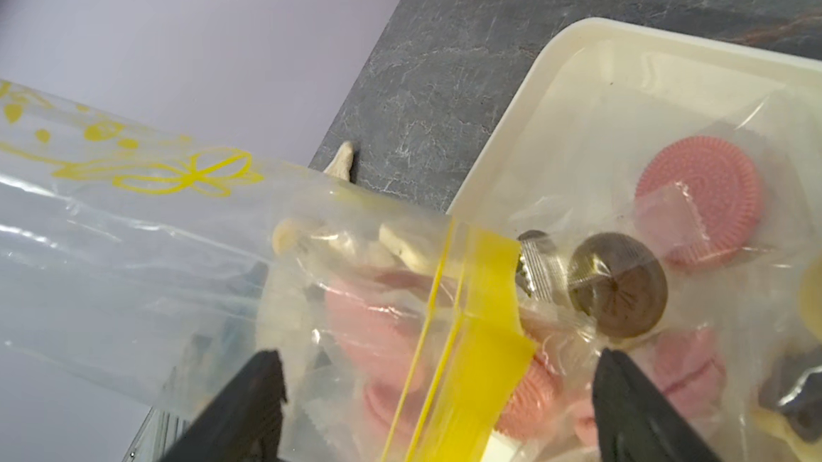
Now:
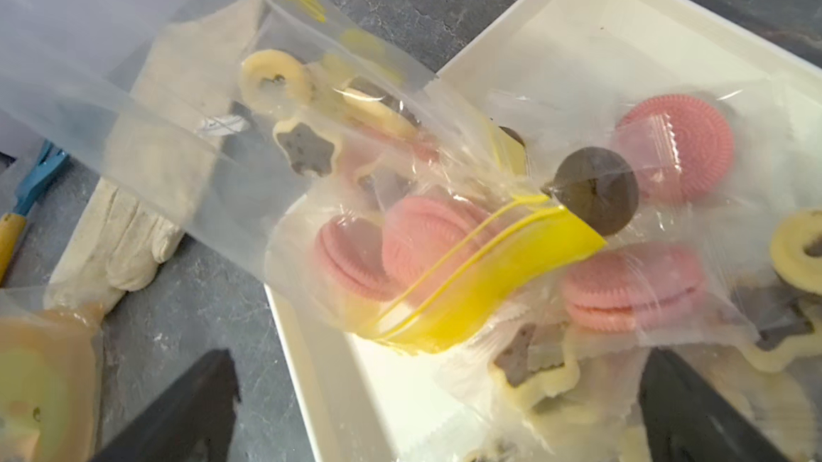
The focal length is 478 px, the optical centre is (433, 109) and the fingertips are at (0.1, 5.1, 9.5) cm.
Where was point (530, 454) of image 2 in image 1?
out of view
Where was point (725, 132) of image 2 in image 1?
[746, 166]
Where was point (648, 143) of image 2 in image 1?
[664, 206]
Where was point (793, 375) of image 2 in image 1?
out of view
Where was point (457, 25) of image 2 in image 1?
[492, 124]
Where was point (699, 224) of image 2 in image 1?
[734, 284]
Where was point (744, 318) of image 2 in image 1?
[790, 400]
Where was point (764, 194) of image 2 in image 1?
[803, 228]
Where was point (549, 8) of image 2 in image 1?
[557, 81]
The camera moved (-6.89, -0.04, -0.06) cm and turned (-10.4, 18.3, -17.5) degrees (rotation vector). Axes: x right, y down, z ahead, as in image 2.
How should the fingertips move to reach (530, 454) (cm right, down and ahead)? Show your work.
In image 1: out of view, so can't triangulate
Depth ~ 15.4 cm
Right of the camera ~ 3.1 cm
Down from the camera ~ 10.4 cm
From the fingertips = (right, down, depth) - fingertips = (3.1, 10.4, 15.4) - (0.1, 5.1, 9.5) = (3.0, 5.3, 5.9) cm
Between the fingers? no
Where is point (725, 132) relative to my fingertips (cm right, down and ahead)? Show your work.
In image 1: (746, 166)
Lens distortion: small
Corrected for the turn = (746, 166) rotated by (10.4, -18.3, 17.5) degrees = (545, 135)
Disparity in x = 545 - 725 = -180 px
Pixels from centre = 545 - 433 = 112 px
Depth = (focal length * move right - pixels from centre * move ahead) / disparity = (478 * (-6.89) - 112 * (-0.06)) / (-180) = (-3293.42 - (-6.72)) / (-180) = -3286.7 / (-180) = 18.3 cm
Right of the camera = (x - centre x) * depth / focal length = (725 - 433) * 18.3 / 478 = 11.2 cm
Down from the camera = (y - centre y) * depth / focal length = (132 - 109) * 18.3 / 478 = 0.9 cm
From the fingertips = (right, down, depth) - fingertips = (11.2, 0.9, 18.3) - (0.1, 5.1, 9.5) = (11.1, -4.2, 8.8) cm
Between the fingers? no
